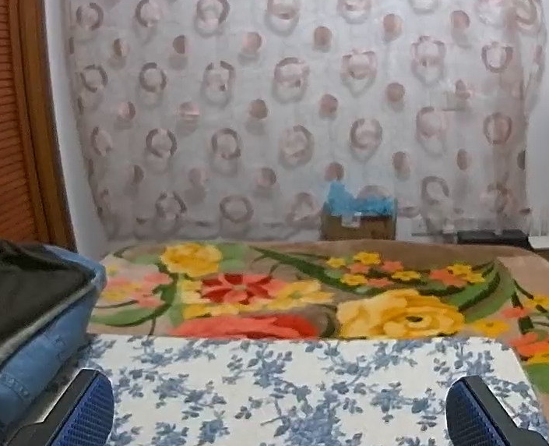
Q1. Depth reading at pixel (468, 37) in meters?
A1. 1.89 m

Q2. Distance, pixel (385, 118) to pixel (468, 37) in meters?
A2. 0.54 m

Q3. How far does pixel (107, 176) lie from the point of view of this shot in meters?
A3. 2.35 m

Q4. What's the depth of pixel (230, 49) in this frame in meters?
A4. 2.09 m

